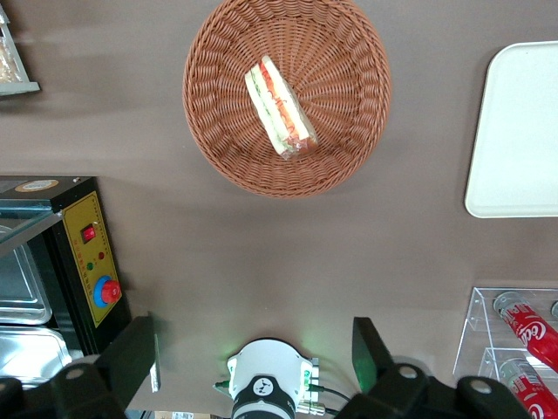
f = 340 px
(1) Give the distance from the end effector fingertips to the basket at (323, 44). No need to be exact.
Solution: 0.44 metres
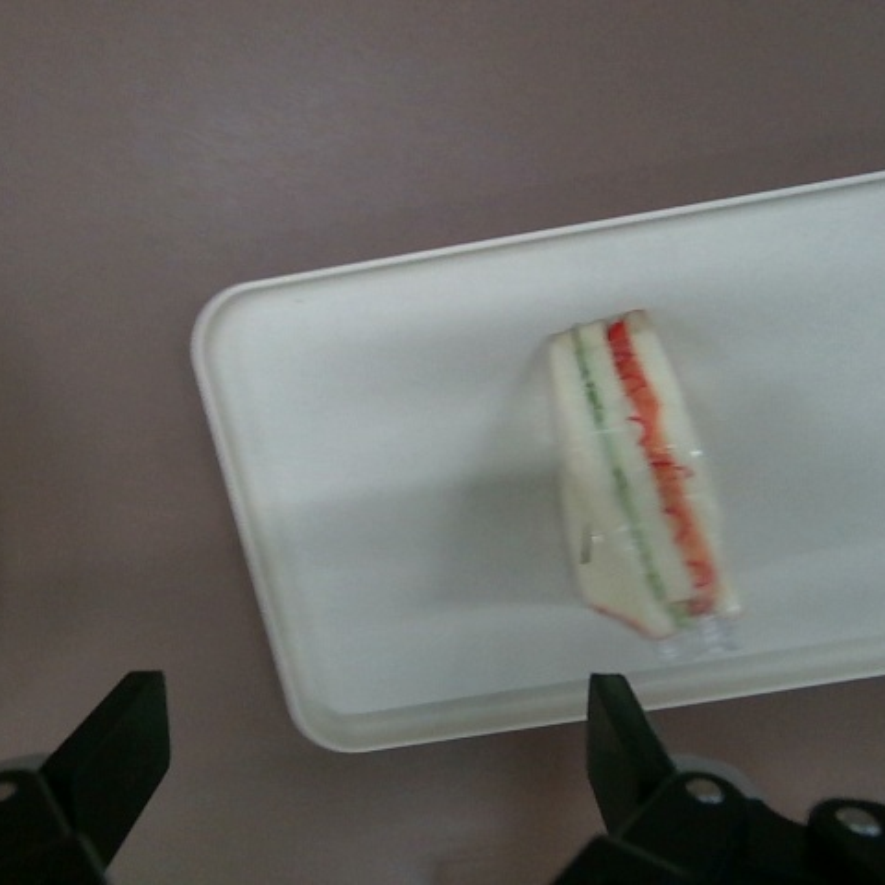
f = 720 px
(2) Give the distance from the end effector fingertips to the tray at (826, 314). No need to be exact.
Solution: 0.29 metres
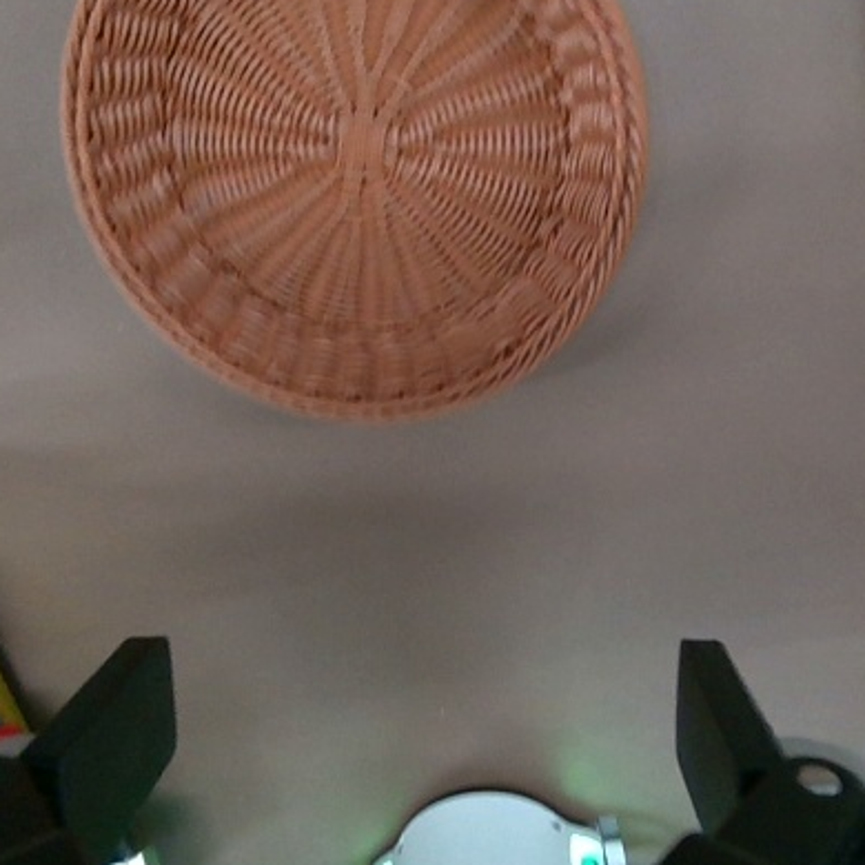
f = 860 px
(3) Give the distance from the end effector fingertips to the basket at (353, 120). No need to be exact.
Solution: 0.36 metres
